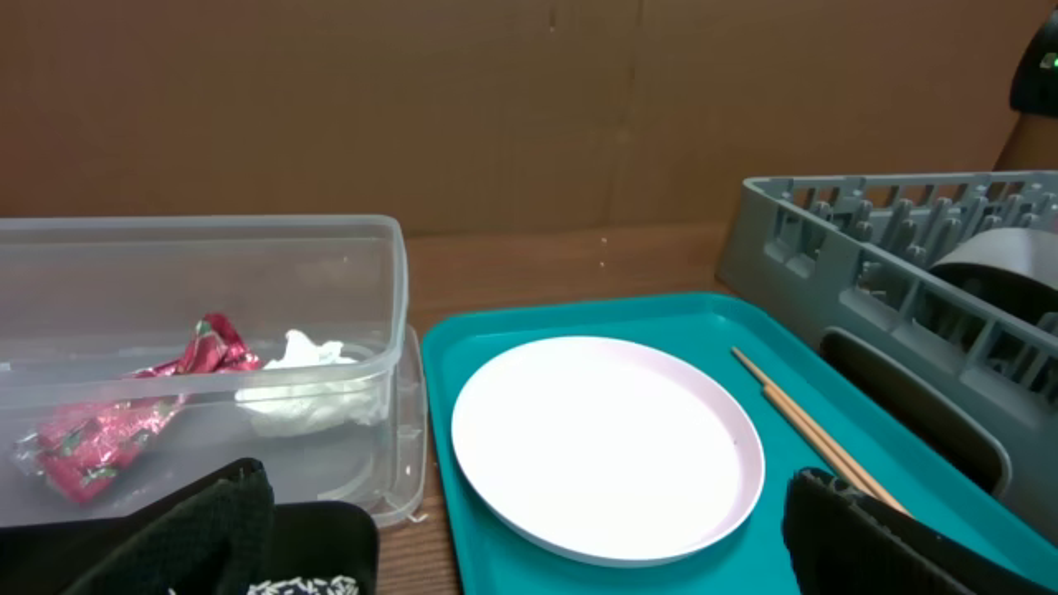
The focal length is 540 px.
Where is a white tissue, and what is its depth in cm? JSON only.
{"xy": [343, 402], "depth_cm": 24.0}
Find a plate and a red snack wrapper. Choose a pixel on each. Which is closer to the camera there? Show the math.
Plate: at (607, 448), depth: about 33.3 cm
Red snack wrapper: at (96, 435), depth: about 23.4 cm
Compare the depths: 23.4 < 33.3
Closer: red snack wrapper
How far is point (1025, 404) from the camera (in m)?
0.31
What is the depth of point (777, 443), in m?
0.35
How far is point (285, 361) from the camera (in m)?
0.32
